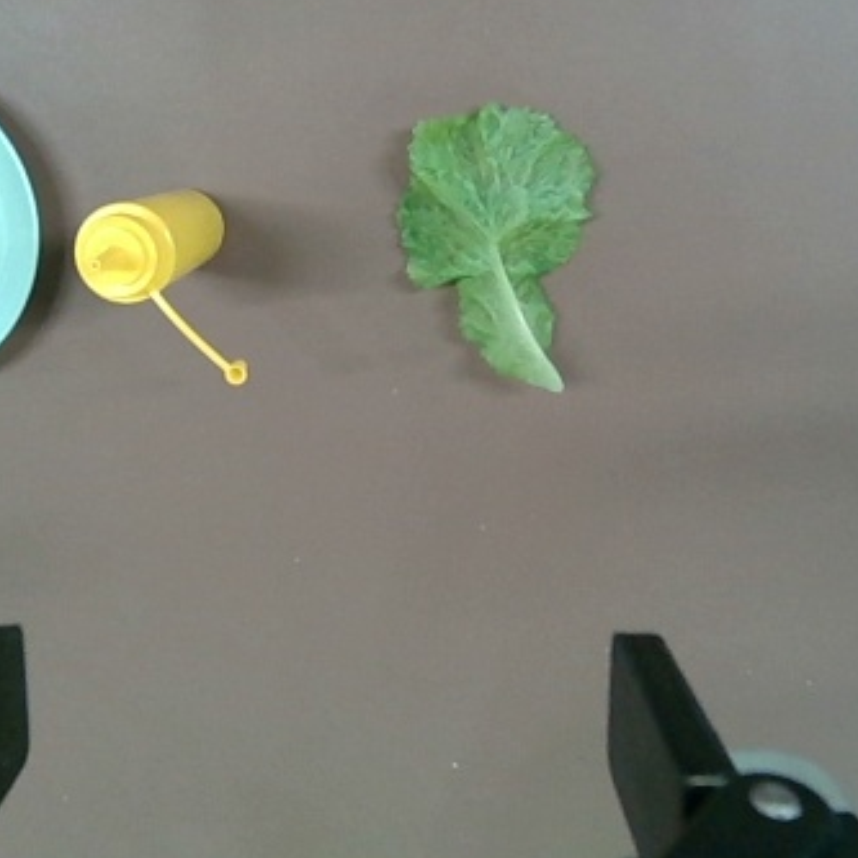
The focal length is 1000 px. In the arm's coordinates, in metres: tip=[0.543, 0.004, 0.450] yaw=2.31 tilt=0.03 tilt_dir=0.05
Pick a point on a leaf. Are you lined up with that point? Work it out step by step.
Leaf: pixel (493, 212)
Where the gripper would land: (383, 286)
Gap right in the picture ≈ 0.066 m
Gap up in the picture ≈ 0.046 m
Picture right, in the arm's axes = (cos(yaw), sin(yaw)) = (cos(2.31), sin(2.31)) = (-0.674, 0.739)
Picture up, in the arm's axes = (-sin(yaw), cos(yaw)) = (-0.739, -0.674)
Move = gap right × picture right + gap up × picture up = 0.066 × (-0.674, 0.739) + 0.046 × (-0.739, -0.674) = (-0.078, 0.018) m
Target = tip + move = (0.543, 0.004) + (-0.078, 0.018) = (0.465, 0.022) m
Length of the move = √((-0.078)² + 0.018²) = 0.080 m
Lined up (within 0.02 m)? 0.080 ≥ 0.02, so no
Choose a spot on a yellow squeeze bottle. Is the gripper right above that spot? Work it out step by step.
Yellow squeeze bottle: pixel (137, 248)
Where the gripper would land: (383, 286)
Gap right in the picture ≈ -0.109 m
Gap up in the picture ≈ 0.039 m
Picture right, in the arm's axes = (cos(yaw), sin(yaw)) = (cos(2.31), sin(2.31)) = (-0.674, 0.739)
Picture up, in the arm's axes = (-sin(yaw), cos(yaw)) = (-0.739, -0.674)
Move = gap right × picture right + gap up × picture up = -0.109 × (-0.674, 0.739) + 0.039 × (-0.739, -0.674) = (0.045, -0.107) m
Target = tip + move = (0.543, 0.004) + (0.045, -0.107) = (0.588, -0.103) m
Length of the move = √(0.045² + (-0.107)²) = 0.116 m
Lined up (within 0.02 m)? 0.116 ≥ 0.02, so no
